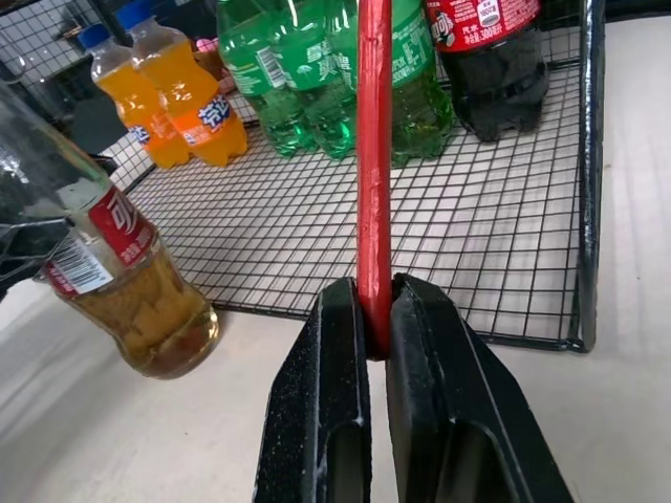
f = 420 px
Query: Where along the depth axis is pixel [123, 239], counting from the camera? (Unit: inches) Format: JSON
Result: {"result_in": 8.1}
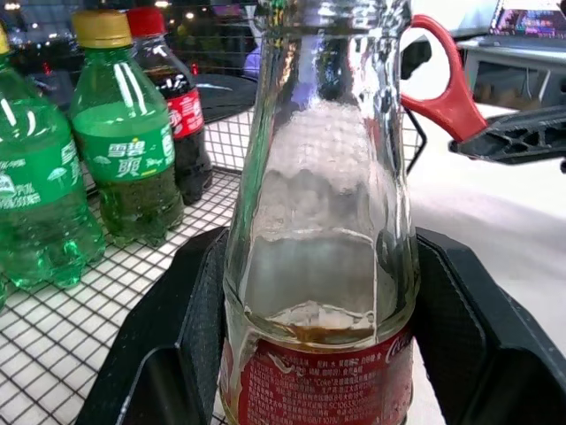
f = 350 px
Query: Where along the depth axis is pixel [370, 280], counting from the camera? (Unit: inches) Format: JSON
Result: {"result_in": 2.8}
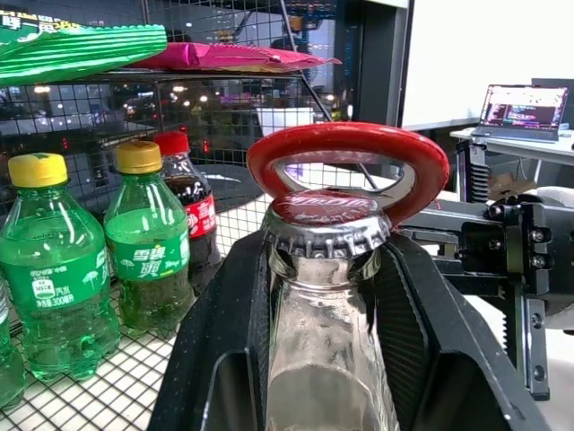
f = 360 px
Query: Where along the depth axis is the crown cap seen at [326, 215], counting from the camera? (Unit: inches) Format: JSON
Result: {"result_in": 3.3}
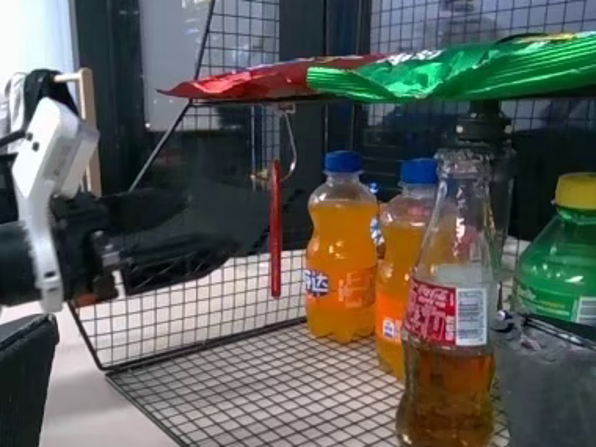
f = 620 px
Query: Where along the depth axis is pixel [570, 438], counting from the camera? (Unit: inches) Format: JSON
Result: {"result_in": 3.2}
